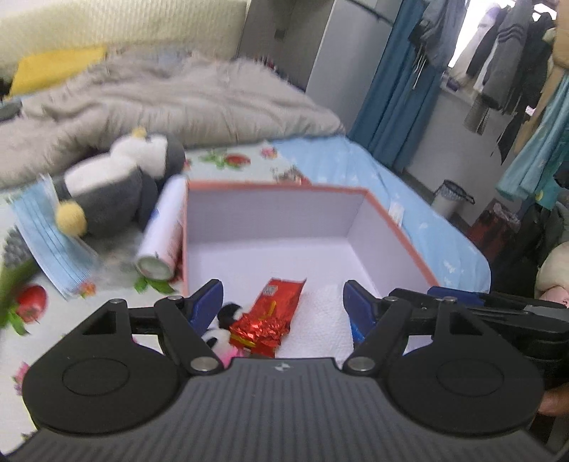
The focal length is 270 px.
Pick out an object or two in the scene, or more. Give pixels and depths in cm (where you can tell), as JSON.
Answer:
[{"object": "bin", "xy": [450, 199], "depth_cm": 175.4}, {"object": "white paper towel", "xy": [319, 320], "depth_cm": 26.8}, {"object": "red foil packet", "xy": [266, 316], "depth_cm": 26.7}, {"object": "white spray can", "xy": [163, 230], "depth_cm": 35.8}, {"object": "blue face mask", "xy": [53, 241]}, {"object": "small panda plush", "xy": [220, 331], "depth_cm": 26.4}]

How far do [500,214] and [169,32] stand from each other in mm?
2415

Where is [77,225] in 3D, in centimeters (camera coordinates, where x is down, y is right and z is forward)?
(0.2, -27.5, 27.6)

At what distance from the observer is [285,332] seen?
256mm

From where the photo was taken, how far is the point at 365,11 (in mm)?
1475

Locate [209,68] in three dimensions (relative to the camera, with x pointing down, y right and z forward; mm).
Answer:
(-646, -311, 946)

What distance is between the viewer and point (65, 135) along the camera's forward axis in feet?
1.359

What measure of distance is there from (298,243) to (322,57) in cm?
172.7

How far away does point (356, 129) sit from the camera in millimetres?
2370

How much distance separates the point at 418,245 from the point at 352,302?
0.513 meters

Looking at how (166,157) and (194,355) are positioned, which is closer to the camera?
(194,355)

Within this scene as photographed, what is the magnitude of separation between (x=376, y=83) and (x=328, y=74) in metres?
0.571

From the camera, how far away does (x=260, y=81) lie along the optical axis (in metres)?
1.021

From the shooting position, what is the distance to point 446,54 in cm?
97.6

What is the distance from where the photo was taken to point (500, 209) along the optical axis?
1287mm

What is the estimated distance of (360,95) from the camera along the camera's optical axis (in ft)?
7.002

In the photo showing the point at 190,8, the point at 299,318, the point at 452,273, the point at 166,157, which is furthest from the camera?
the point at 190,8

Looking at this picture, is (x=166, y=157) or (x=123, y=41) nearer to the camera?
(x=166, y=157)
